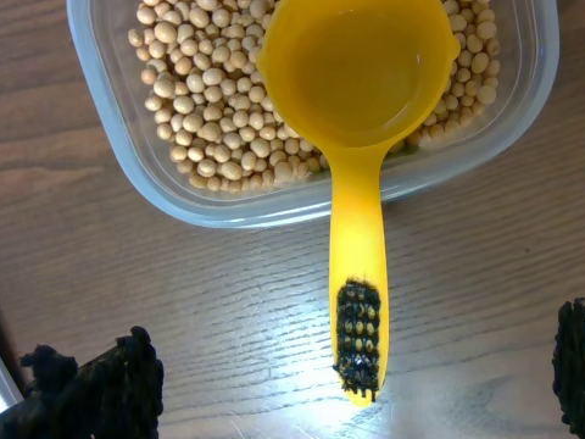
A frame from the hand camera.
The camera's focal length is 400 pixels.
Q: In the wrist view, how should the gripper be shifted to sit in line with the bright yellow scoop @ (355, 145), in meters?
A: 0.003 to the right; 0.036 up
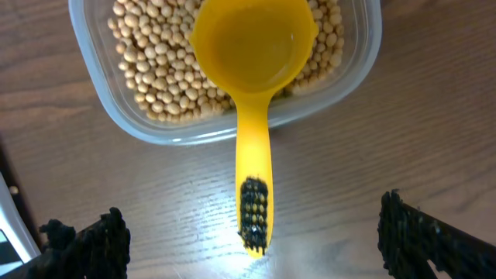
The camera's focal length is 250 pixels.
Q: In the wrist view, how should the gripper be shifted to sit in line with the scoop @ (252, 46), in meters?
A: 0.003 to the right; 0.059 up
